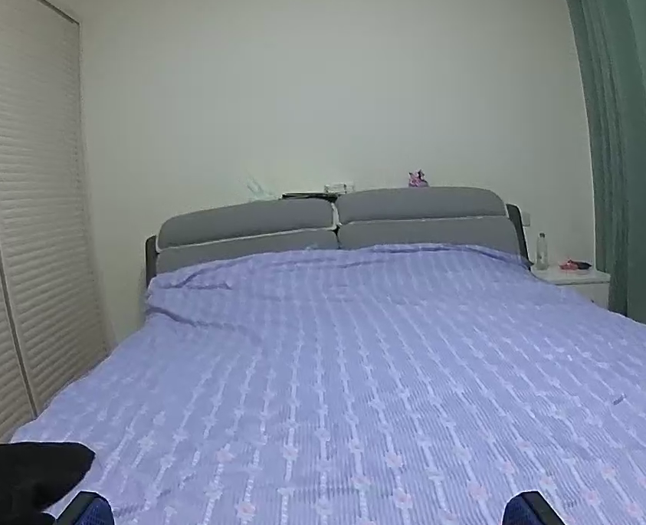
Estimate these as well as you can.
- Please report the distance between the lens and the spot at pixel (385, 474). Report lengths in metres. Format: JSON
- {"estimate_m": 0.58}
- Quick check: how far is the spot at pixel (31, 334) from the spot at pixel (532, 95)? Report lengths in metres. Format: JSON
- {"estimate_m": 2.84}
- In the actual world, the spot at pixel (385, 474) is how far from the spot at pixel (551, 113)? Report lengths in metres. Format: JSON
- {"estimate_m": 2.55}
